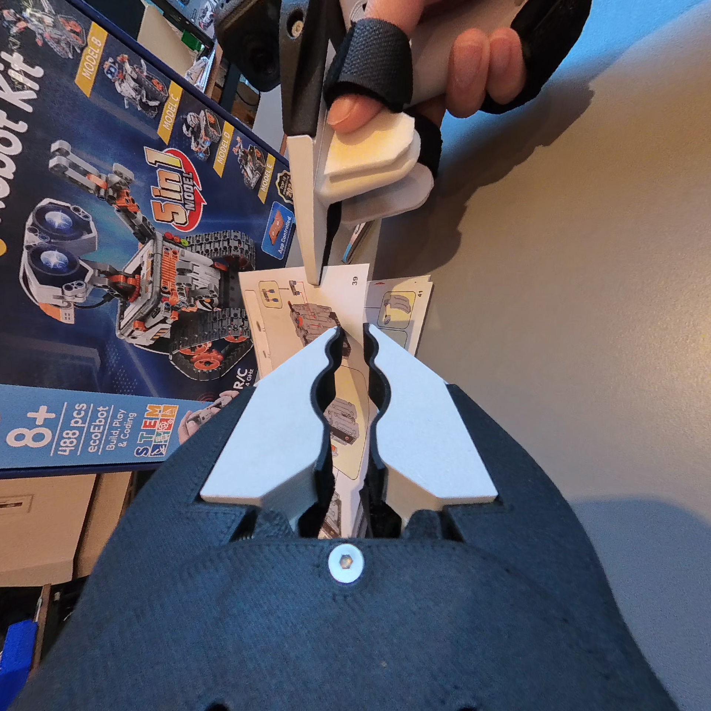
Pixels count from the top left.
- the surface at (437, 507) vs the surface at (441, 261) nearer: The surface at (437, 507).
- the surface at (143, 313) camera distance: 24 centimeters.
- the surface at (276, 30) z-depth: 18 centimeters.
